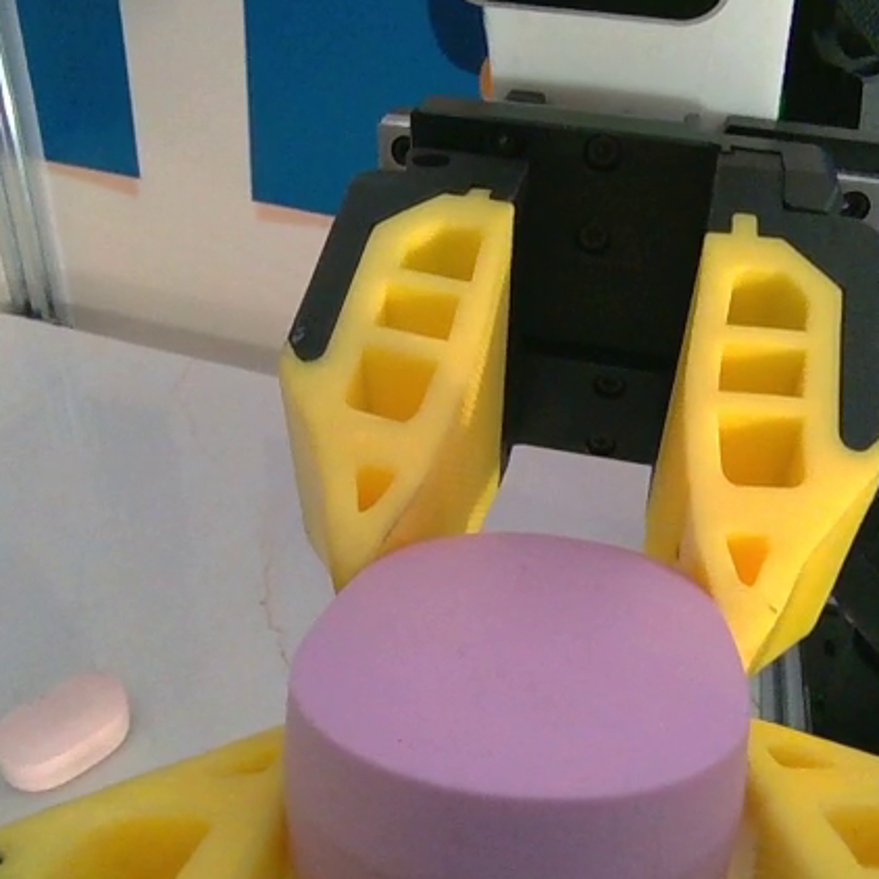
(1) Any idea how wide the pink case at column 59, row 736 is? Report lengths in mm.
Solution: 40 mm.
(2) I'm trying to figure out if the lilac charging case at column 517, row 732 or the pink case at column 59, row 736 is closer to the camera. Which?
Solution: The lilac charging case.
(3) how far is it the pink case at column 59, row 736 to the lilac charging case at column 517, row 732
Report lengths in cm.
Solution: 39.2 cm.
